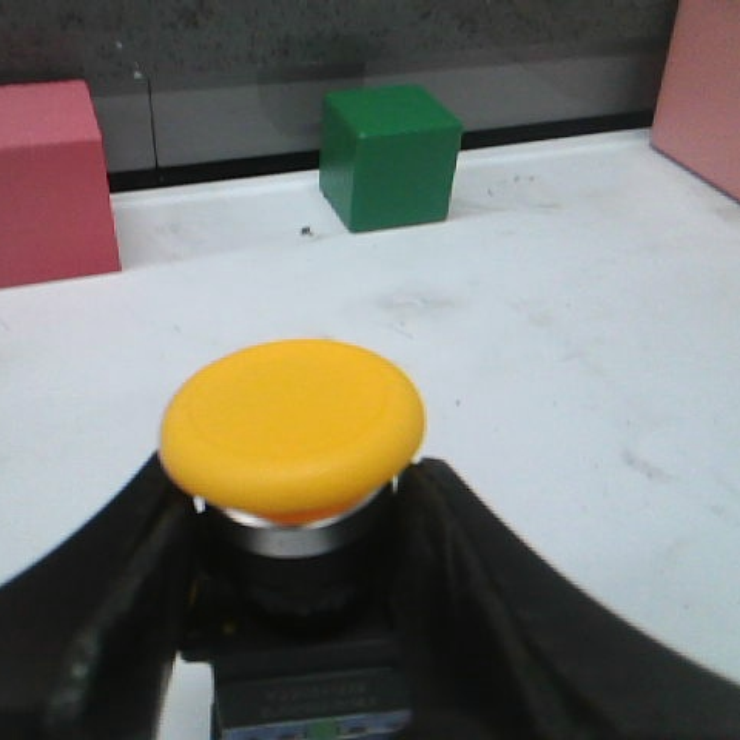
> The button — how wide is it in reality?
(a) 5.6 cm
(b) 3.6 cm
(b)
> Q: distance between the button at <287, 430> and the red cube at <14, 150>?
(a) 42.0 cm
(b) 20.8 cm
(b)
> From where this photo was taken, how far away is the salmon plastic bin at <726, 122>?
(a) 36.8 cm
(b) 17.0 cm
(a)
